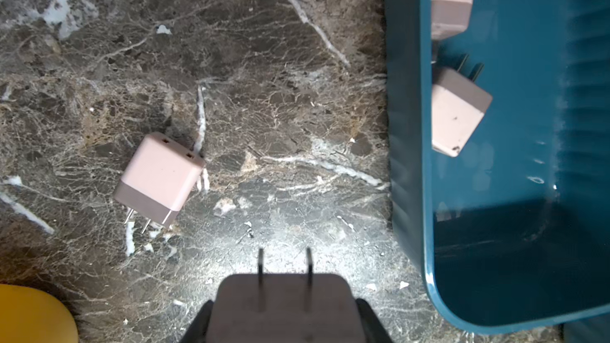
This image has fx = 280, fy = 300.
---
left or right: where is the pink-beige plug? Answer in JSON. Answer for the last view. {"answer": "left"}
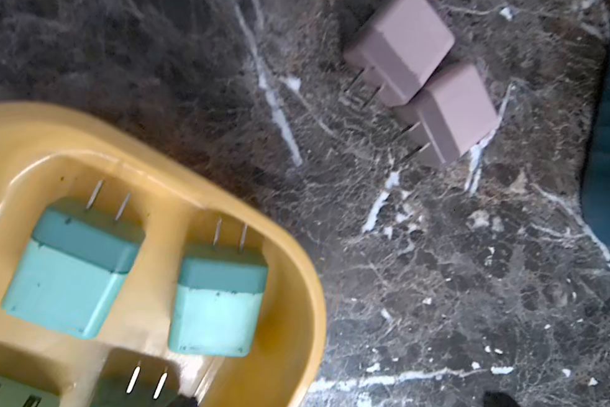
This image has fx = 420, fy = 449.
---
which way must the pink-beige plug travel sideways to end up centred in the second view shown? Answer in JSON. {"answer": "left"}
